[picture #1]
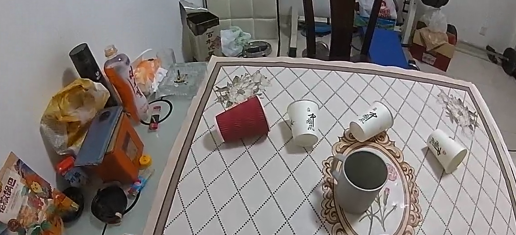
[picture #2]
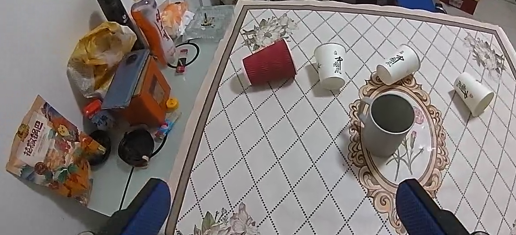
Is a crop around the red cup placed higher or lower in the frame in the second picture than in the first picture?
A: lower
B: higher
B
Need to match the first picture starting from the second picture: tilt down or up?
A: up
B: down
A
